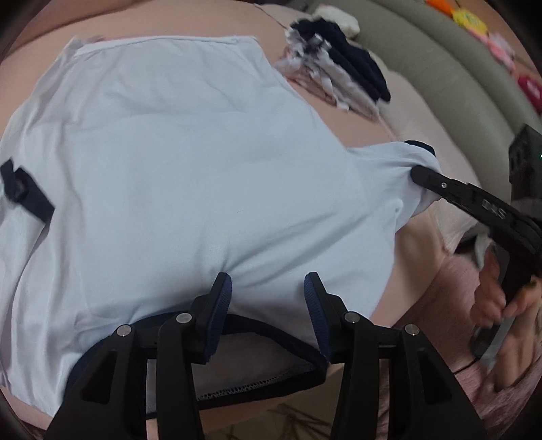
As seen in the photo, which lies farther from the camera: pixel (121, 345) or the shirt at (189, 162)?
The shirt at (189, 162).
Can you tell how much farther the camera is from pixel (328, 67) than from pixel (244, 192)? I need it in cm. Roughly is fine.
10 cm.
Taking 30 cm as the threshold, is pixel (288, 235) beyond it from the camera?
No.
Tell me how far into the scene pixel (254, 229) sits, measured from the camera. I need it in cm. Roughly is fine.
14 cm.
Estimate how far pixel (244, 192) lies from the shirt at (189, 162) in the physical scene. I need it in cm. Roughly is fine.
5 cm.
